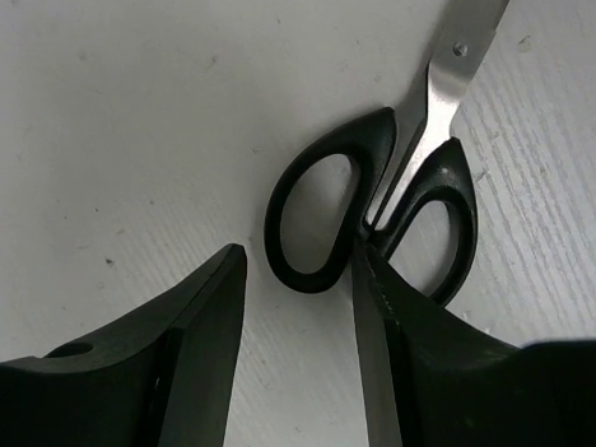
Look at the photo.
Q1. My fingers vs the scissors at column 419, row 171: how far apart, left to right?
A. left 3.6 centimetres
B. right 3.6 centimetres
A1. B

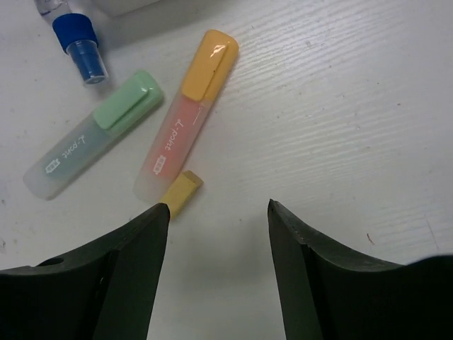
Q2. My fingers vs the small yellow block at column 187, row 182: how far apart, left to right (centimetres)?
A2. left 1.9 centimetres

